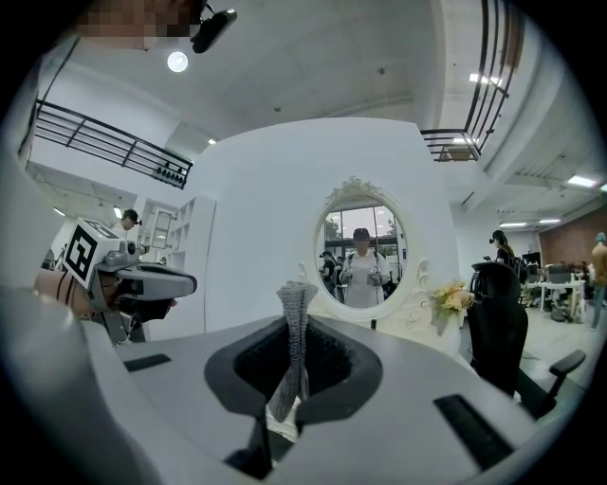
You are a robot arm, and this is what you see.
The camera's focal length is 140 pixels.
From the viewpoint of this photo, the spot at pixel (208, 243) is 51 in away.
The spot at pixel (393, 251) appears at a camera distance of 23 in.
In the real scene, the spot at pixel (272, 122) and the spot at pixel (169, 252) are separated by 167 in, point to point.
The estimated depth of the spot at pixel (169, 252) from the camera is 60 in.
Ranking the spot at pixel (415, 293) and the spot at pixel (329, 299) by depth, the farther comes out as the spot at pixel (329, 299).
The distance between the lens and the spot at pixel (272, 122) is 134 in.
